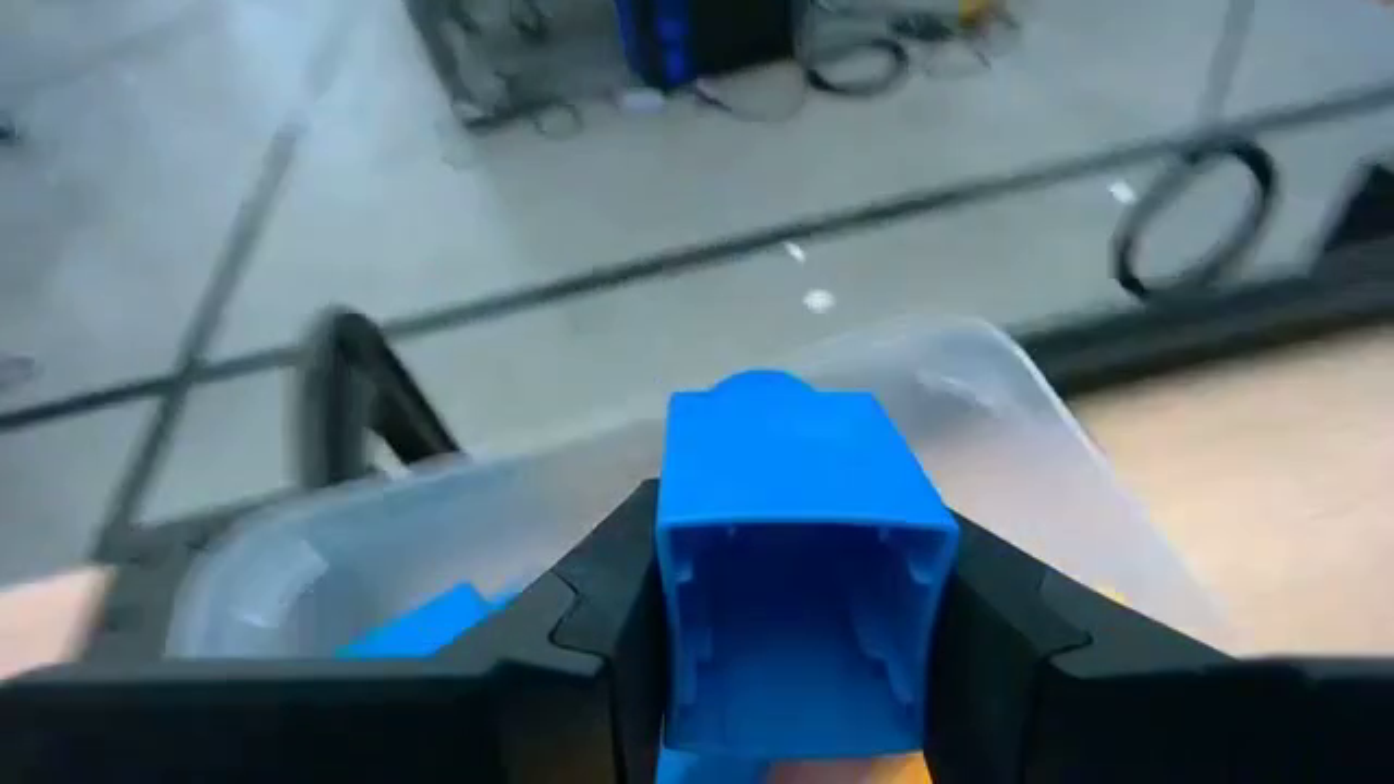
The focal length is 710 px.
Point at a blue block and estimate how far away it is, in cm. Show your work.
Position in the image: (780, 504)
Edges: (661, 564), (950, 564)
Size in pixels = 950 - 661 = 289 px
True size ~ 3.1 cm
Distance from the camera = focal length * true size / size in pixels = 710 * 3.1 / 289 = 7.6 cm
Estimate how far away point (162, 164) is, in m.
2.398
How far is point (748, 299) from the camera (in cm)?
152.8
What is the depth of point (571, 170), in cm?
196.7
